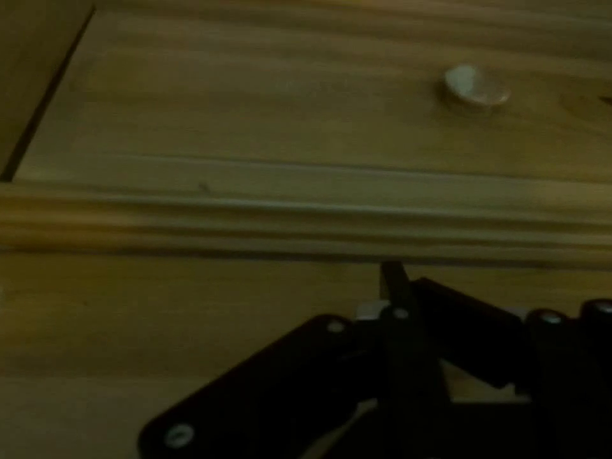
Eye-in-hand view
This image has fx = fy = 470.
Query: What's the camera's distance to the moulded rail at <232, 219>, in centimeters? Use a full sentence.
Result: The camera is separated from the moulded rail at <232, 219> by 22.9 cm.
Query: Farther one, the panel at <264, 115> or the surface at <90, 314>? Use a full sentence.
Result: Of the pair the panel at <264, 115> and the surface at <90, 314>, the one farther out is the panel at <264, 115>.
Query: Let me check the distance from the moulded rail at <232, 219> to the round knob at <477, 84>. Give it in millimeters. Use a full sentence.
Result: The vector from the moulded rail at <232, 219> to the round knob at <477, 84> has a length of 217 mm.
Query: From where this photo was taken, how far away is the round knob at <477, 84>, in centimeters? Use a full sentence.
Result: From the viewpoint of this photo, the round knob at <477, 84> is 33.6 cm away.
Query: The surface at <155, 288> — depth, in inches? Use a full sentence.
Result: Seen from the camera, the surface at <155, 288> lies at a depth of 8.5 in.
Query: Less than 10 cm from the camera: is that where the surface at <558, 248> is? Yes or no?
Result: no
